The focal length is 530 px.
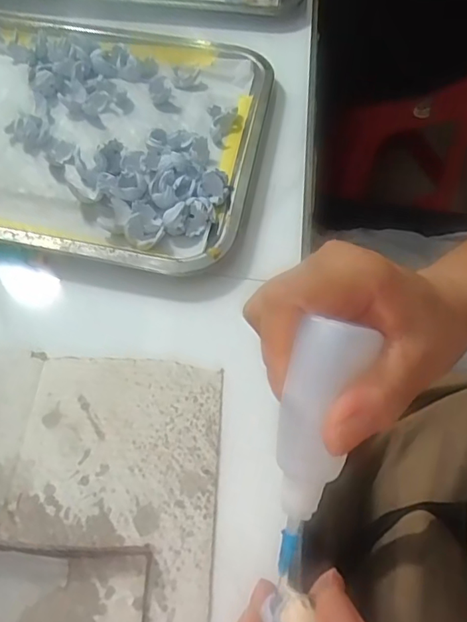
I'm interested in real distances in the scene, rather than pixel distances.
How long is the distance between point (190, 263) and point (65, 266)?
0.279 feet

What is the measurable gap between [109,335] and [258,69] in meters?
0.276

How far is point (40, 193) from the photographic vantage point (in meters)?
0.398

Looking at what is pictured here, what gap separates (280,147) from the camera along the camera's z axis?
1.431 feet

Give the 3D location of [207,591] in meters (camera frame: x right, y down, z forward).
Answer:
(-0.013, 0.137, 0.274)

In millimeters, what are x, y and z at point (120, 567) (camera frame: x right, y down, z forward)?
(-56, 125, 272)

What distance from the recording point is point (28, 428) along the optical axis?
0.309 metres

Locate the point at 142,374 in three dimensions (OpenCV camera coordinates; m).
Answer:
(-0.056, 0.039, 0.329)

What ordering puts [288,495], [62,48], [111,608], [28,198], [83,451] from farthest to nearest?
[62,48] → [28,198] → [83,451] → [111,608] → [288,495]

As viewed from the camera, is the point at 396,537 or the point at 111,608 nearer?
the point at 111,608

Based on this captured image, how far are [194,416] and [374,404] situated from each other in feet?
0.462

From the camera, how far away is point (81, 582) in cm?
26.9

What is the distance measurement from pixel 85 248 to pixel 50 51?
23.6cm

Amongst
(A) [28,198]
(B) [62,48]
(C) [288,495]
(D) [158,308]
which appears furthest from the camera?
(B) [62,48]

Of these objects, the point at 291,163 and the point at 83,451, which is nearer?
the point at 83,451

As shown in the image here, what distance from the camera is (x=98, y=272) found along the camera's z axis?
0.358m

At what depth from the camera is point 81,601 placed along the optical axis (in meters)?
0.265

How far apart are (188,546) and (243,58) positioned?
400 millimetres

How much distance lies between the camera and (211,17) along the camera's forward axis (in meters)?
0.512

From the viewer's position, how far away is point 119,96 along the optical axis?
0.448 meters

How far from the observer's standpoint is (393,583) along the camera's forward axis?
34.9 centimetres

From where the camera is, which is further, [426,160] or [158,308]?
[426,160]

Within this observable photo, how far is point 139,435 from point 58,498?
53 mm
